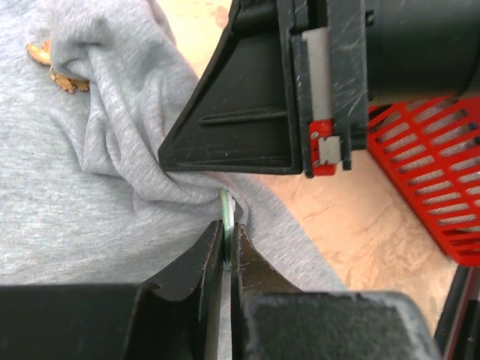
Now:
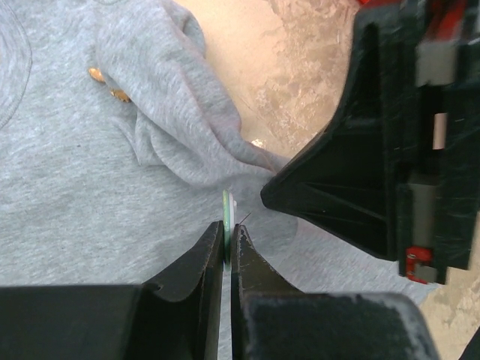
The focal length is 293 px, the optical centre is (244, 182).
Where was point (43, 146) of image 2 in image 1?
out of view
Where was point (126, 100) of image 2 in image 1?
[72, 92]
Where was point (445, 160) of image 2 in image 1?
moved
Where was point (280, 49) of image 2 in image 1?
hidden
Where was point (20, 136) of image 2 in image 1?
out of view
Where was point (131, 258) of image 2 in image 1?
hidden
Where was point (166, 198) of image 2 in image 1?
[102, 216]
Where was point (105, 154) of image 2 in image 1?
[30, 148]
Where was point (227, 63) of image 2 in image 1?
hidden
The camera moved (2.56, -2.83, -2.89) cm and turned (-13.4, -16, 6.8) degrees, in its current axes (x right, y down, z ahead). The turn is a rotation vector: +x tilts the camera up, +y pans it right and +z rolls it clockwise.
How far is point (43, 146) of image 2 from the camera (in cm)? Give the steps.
Match in image 1: out of view, so can't triangulate
Estimated depth ≈ 21.5 cm
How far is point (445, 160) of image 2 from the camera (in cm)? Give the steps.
Match in image 1: it moved, so can't triangulate
Estimated depth ≈ 7.9 cm
